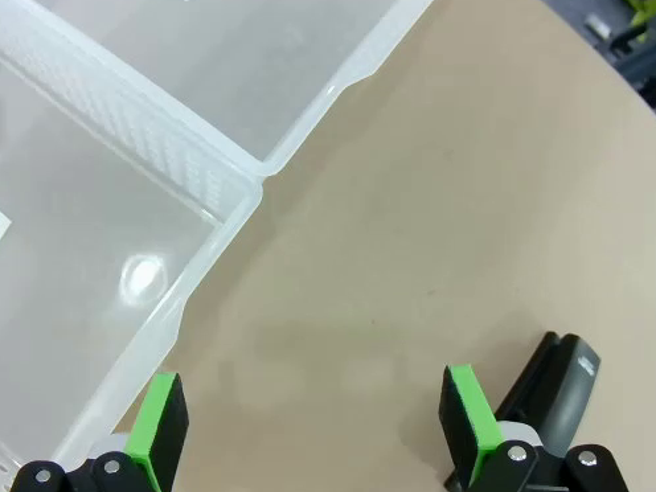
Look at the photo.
Query: Depth reading at the stapler at x=560, y=394 in m?
Result: roughly 0.239 meters
Query: From where this photo was taken, how far away is the spot at x=575, y=58 in m?
Result: roughly 0.328 meters
Query: Kindly provide the distance between the spot at x=385, y=373 and the spot at x=32, y=107. Measure in m.
Result: roughly 0.262 meters
Query: Which is nearer to us in this shot, the spot at x=5, y=16 or the spot at x=0, y=274?
Result: the spot at x=5, y=16
Query: Check which of the spot at x=32, y=107 and the spot at x=623, y=54 is farther from the camera.
Result: the spot at x=623, y=54
Query: distance the spot at x=575, y=58 and the stapler at x=560, y=394
Measure in m.
Result: roughly 0.257 meters
Query: What distance is the spot at x=329, y=281 from the camera at in m?
Result: roughly 0.265 meters
Query: Estimate the real-world distance between the spot at x=623, y=54 and the spot at x=5, y=16. Measure in m.
Result: roughly 1.781 meters
